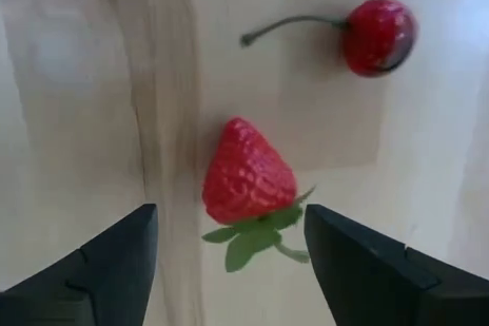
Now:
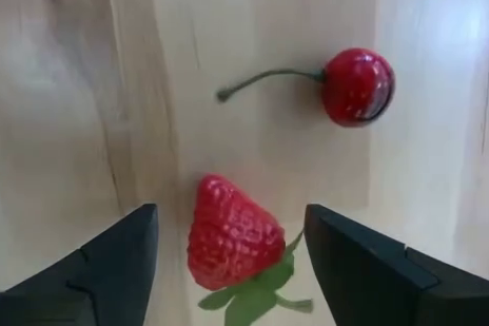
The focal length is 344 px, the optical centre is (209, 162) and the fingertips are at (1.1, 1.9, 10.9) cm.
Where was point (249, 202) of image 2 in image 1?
[268, 146]
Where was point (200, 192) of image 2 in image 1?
[225, 130]
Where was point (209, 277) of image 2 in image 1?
[222, 210]
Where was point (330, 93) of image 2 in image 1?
[351, 42]
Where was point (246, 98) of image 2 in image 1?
[269, 43]
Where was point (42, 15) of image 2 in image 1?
out of view
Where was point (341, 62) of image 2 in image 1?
[365, 11]
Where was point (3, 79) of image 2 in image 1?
[37, 6]
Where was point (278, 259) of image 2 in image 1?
[288, 204]
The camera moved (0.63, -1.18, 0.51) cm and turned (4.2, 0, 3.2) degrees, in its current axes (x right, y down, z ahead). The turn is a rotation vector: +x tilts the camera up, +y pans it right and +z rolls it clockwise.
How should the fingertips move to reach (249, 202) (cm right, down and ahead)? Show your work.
Match in image 1: (268, 146)
Lens distortion: small
With the camera's turn undone = (268, 146) rotated by (-4.2, 0, -3.2) degrees = (268, 168)
Shift in y = 168 - 202 = -34 px
Pixels from centre = 168 - 162 = 6 px
Depth = (focal length * move down - pixels from centre * move ahead) / shift = (344 * (-1.18) - 6 * 0.51) / (-34) = (-405.92 - 3.06) / (-34) = -408.98 / (-34) = 12.0 cm
Right of the camera = (x - centre x) * depth / focal length = (249 - 209) * 12.0 / 344 = 1.4 cm
Down from the camera = (y - centre y) * depth / focal length = (202 - 162) * 12.0 / 344 = 1.4 cm
From the fingertips = (right, down, depth) - fingertips = (1.4, 1.4, 12.0) - (1.1, 1.9, 10.9) = (0.3, -0.5, 1.1) cm
If I closed now, would that point be between the fingertips? maybe
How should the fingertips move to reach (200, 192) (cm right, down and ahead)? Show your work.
Match in image 1: (225, 130)
Lens distortion: small
With the camera's turn undone = (225, 130) rotated by (-4.2, 0, -3.2) degrees = (224, 154)
Shift in y = 154 - 192 = -38 px
Pixels from centre = 154 - 162 = -8 px
Depth = (focal length * move down - pixels from centre * move ahead) / shift = (344 * (-1.18) - (-8) * 0.51) / (-38) = (-405.92 - (-4.08)) / (-38) = -401.84 / (-38) = 10.6 cm
Right of the camera = (x - centre x) * depth / focal length = (200 - 209) * 10.6 / 344 = -0.3 cm
Down from the camera = (y - centre y) * depth / focal length = (192 - 162) * 10.6 / 344 = 0.9 cm
From the fingertips = (right, down, depth) - fingertips = (-0.3, 0.9, 10.6) - (1.1, 1.9, 10.9) = (-1.4, -1.0, -0.3) cm
If I closed now, would that point be between the fingertips? yes
